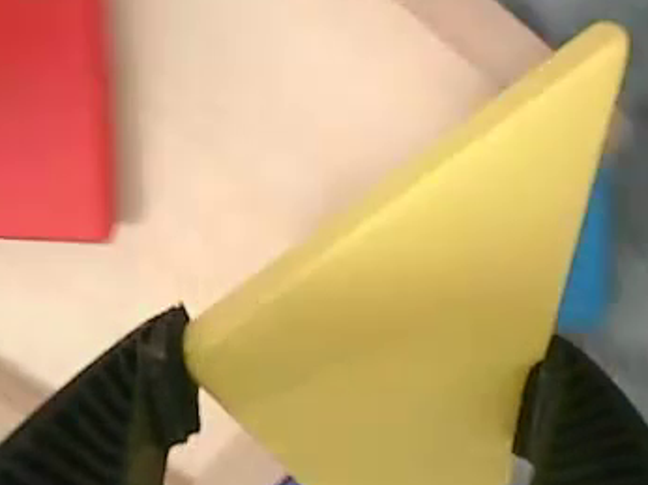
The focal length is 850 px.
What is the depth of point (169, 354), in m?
0.112
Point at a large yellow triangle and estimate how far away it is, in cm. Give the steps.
Pixel: (411, 328)
Opposite edges: (280, 257), (554, 334)
Size in pixels = sqrt((554 - 280)^2 + (334 - 257)^2) = 285 px
True size: about 4.0 cm
Depth = focal length * true size / size in pixels = 850 * 4.0 / 285 = 11.9 cm
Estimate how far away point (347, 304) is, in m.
0.113
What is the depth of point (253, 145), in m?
0.145
